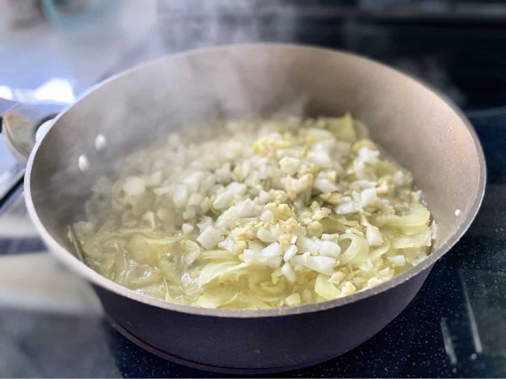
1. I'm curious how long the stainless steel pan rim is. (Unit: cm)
26.5
